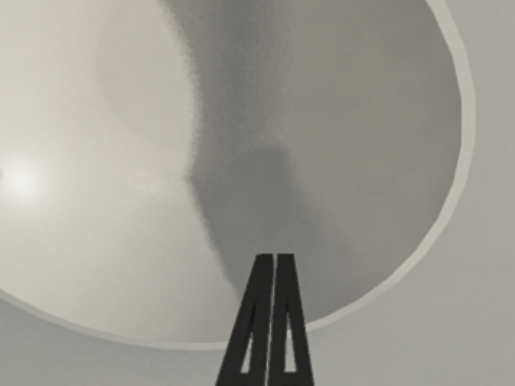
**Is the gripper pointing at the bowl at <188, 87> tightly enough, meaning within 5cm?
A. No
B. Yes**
B. Yes

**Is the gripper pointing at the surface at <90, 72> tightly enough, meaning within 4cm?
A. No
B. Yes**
A. No

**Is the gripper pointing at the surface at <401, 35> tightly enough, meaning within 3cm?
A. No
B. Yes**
A. No

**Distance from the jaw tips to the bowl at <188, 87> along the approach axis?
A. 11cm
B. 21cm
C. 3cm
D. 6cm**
D. 6cm

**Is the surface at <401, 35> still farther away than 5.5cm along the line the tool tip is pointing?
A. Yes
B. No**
B. No

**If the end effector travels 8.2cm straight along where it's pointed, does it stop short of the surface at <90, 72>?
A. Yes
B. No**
B. No

